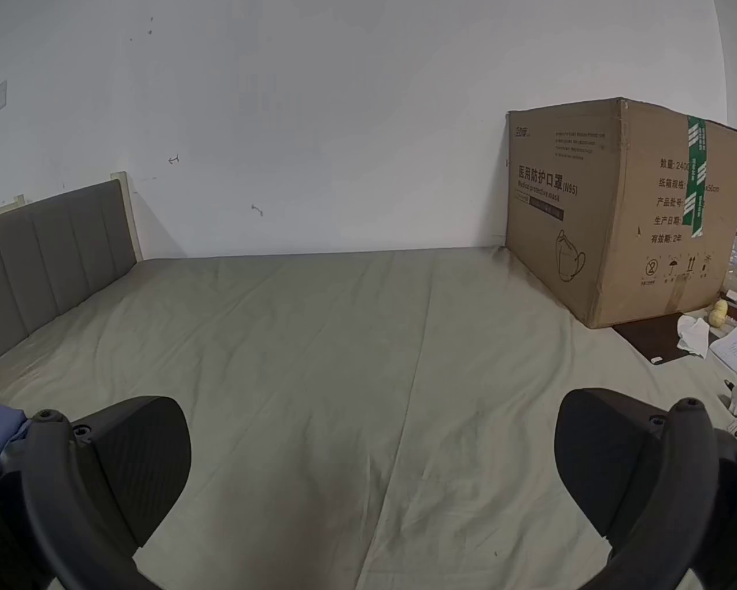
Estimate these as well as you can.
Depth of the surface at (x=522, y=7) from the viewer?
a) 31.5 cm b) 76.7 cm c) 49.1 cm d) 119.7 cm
b

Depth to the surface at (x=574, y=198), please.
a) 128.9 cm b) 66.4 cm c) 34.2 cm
b

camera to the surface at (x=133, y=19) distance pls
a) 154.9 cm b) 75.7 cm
b

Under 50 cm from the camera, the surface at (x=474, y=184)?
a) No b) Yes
a

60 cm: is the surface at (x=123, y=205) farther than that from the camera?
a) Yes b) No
a

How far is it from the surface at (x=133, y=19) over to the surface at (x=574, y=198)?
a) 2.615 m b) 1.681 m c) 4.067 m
b

